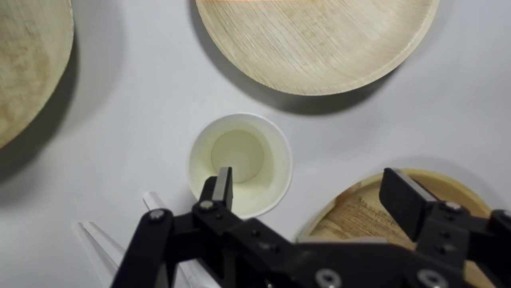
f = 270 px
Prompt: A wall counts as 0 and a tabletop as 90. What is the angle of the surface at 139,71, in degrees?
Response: 90

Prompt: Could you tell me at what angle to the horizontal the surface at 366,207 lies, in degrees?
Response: 5

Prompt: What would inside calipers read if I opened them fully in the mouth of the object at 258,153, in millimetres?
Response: 70

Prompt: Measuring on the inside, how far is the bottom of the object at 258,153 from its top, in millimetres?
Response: 86

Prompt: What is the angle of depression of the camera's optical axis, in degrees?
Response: 84

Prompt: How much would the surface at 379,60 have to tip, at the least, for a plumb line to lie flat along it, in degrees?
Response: 53

